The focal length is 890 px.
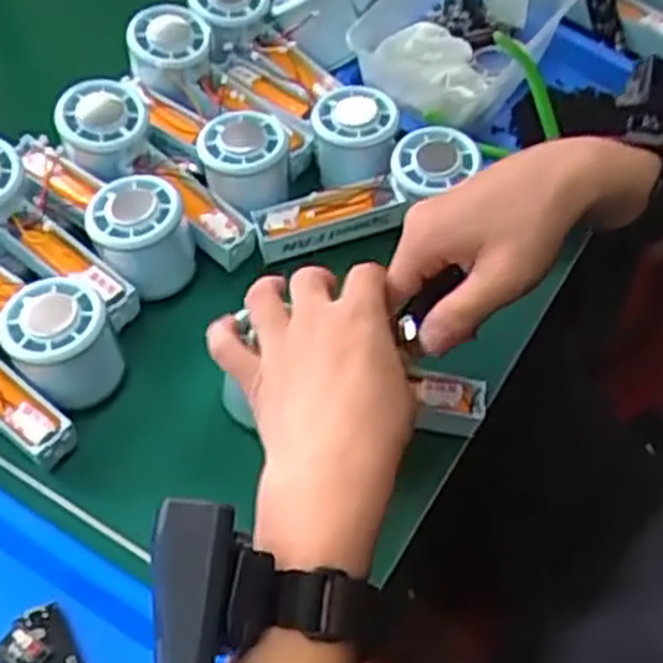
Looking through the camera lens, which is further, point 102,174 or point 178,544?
point 102,174

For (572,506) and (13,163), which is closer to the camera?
(13,163)

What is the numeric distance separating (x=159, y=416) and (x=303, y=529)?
0.21m

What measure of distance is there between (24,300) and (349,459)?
0.23 metres

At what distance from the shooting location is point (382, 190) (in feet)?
1.88

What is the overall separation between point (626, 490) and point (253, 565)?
0.39 metres

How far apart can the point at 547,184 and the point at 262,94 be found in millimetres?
252

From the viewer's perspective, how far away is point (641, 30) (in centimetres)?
67.7

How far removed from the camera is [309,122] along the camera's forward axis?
0.60 m

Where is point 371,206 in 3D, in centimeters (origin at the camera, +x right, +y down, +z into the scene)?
(2.6, -8.0, 56.8)

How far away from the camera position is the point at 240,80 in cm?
63.8

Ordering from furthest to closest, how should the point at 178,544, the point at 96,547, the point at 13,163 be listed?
the point at 13,163, the point at 96,547, the point at 178,544

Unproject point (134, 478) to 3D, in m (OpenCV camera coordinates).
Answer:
(-0.115, 0.086, 0.521)

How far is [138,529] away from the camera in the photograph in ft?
1.66

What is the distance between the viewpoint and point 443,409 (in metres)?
0.51

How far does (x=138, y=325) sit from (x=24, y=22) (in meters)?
0.52

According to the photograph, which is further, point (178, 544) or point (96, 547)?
point (96, 547)

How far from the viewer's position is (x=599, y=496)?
642 mm

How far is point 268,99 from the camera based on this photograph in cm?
61.7

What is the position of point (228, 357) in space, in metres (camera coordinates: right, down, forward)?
(-0.053, 0.014, 0.455)

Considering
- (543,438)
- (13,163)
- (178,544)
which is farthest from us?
(543,438)

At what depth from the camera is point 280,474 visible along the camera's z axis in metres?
0.38

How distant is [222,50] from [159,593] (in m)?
0.41
